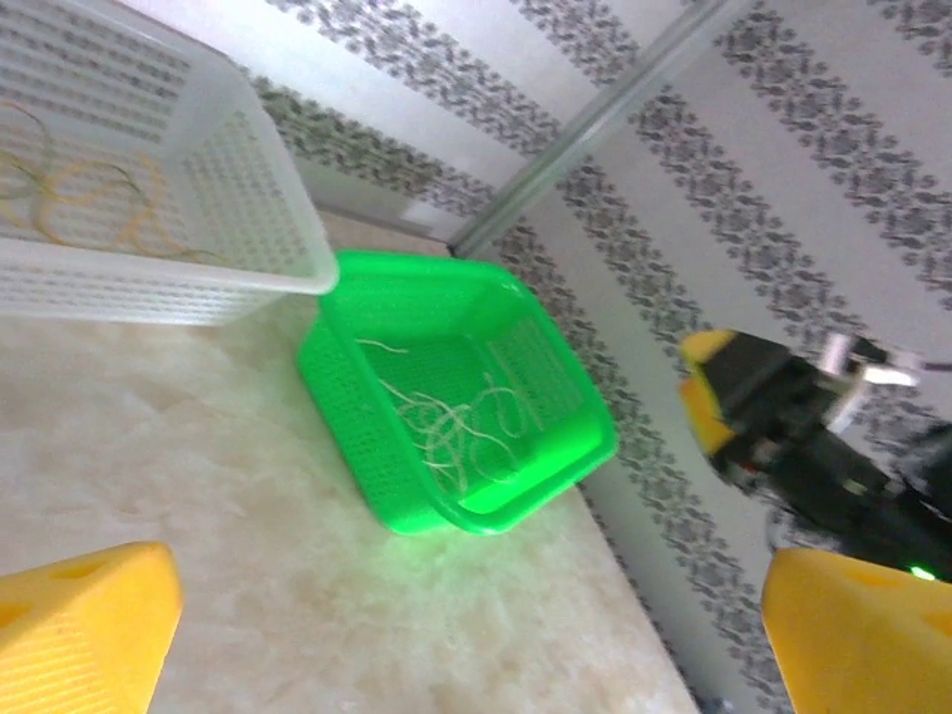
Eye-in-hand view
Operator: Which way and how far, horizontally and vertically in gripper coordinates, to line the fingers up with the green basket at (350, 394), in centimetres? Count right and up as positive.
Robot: [-9.4, -15.2]
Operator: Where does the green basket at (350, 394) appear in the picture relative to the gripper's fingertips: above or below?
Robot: above
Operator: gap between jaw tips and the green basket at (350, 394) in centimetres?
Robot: 37.6
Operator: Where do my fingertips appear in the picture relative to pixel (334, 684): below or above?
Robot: above
